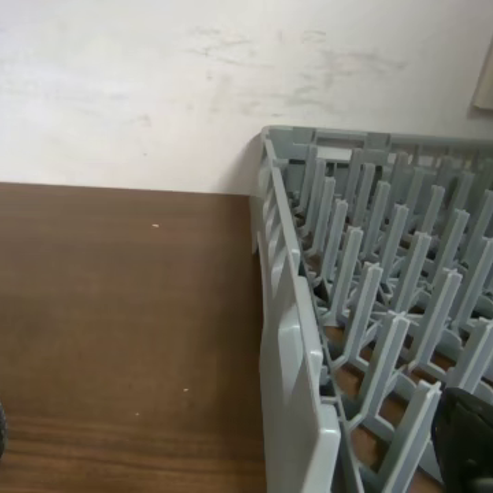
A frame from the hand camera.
Operator: The dishwasher rack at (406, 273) — left of the gripper or not? (yes/no)
Robot: No.
Operator: Depth of the dishwasher rack from the viewer? Tell me briefly.
Robot: I'd say 0.371m.
